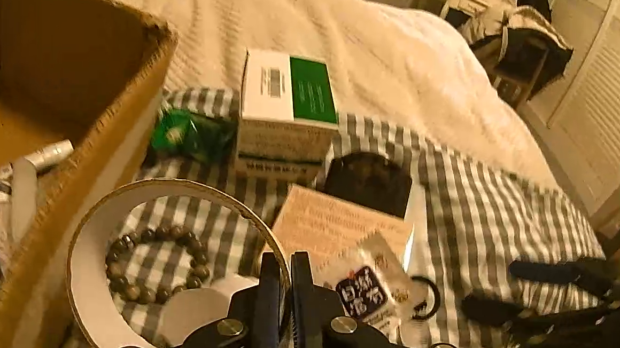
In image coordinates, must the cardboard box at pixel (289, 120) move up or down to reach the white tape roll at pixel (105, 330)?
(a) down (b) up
a

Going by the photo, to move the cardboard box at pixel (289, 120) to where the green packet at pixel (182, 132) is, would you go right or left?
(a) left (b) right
a

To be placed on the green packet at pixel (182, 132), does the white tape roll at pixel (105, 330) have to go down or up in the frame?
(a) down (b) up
b

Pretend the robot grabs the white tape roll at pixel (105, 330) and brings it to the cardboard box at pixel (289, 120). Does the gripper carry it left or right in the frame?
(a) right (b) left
a

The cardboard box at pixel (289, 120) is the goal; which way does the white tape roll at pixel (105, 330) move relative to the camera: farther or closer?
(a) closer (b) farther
b

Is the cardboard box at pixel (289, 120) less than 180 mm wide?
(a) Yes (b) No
a

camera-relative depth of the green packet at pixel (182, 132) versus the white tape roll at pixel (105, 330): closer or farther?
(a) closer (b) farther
b

